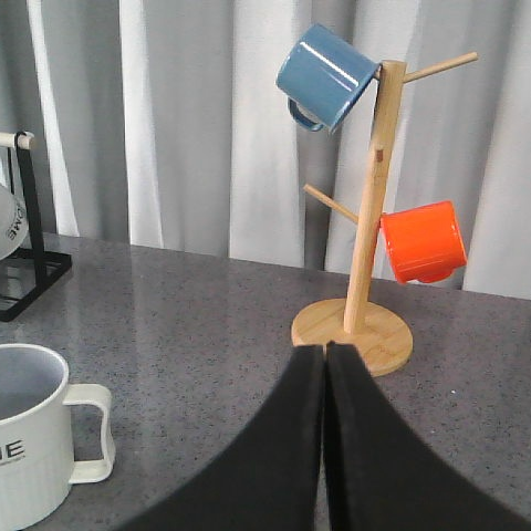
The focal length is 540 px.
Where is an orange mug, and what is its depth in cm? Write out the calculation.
Position in the image: (423, 238)
Endpoints: (415, 208), (433, 281)
Size in pixels = sqrt((433 - 415)^2 + (281 - 208)^2) = 75 px
True size: about 7.3 cm
Distance = focal length * true size / size in pixels = 540 * 7.3 / 75 = 52.6 cm
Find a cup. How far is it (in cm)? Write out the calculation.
Position in the image: (324, 74)
Endpoints: (287, 58), (353, 104)
Size in pixels = sqrt((353 - 287)^2 + (104 - 58)^2) = 80 px
True size: about 6.9 cm
Distance = focal length * true size / size in pixels = 540 * 6.9 / 80 = 46.6 cm
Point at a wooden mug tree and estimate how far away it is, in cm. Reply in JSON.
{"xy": [352, 320], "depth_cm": 57.3}
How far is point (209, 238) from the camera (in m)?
0.742
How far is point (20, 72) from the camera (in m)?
0.680
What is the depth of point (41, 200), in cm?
73.9
